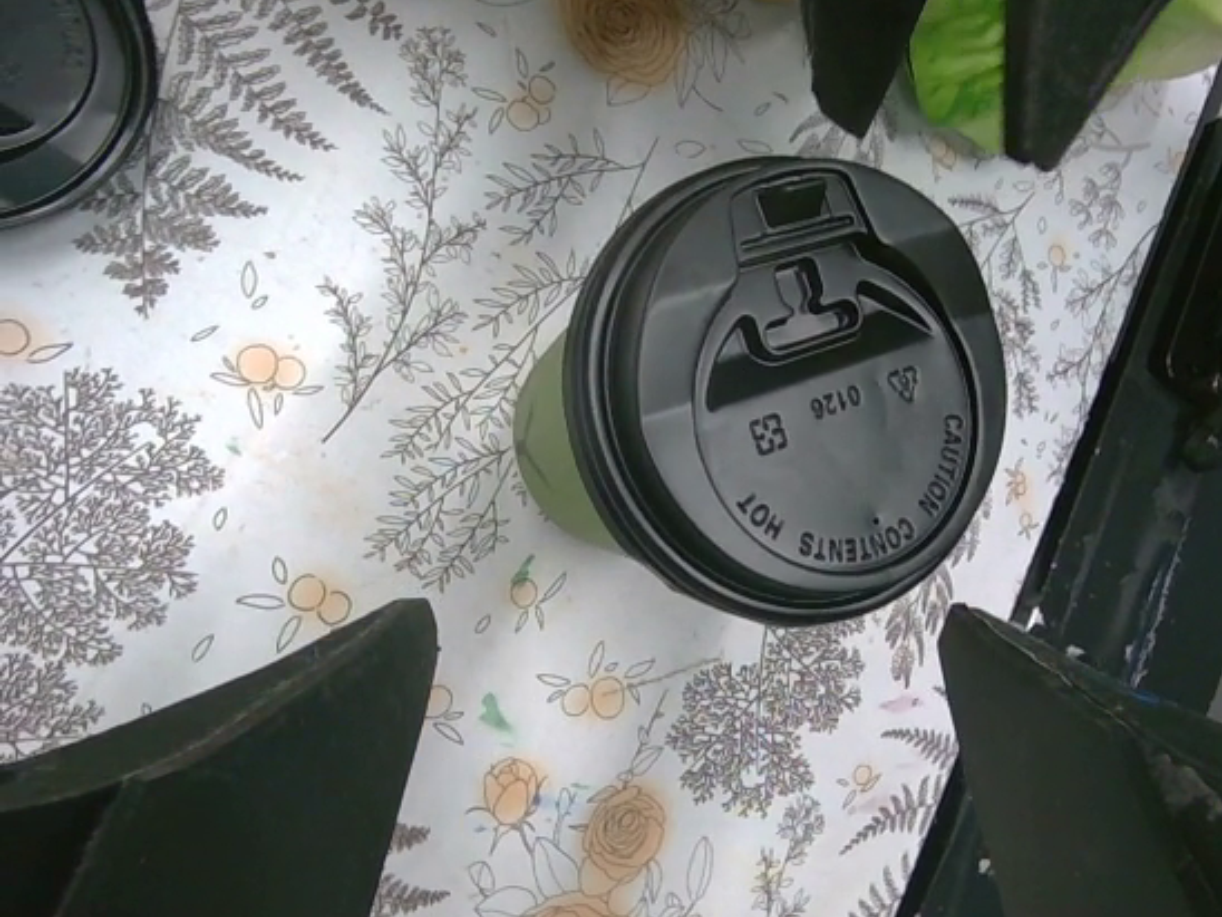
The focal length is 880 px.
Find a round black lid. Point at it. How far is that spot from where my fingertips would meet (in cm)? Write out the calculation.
Where the fingertips would meet: pixel (688, 625), depth: about 14.9 cm
Round black lid: pixel (794, 371), depth: about 15.6 cm
Ahead = object depth - fingertip depth = 15.6 - 14.9 = 0.7 cm
Right of the fingertips: about 1.9 cm
Down from the fingertips: about -4.4 cm
Total distance = sqrt(ahead^2 + right^2 + down^2) = sqrt(0.7^2 + 1.9^2 + (-4.4)^2) = 4.8 cm
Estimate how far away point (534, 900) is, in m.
0.258
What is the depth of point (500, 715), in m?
0.254
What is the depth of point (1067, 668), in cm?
11.1
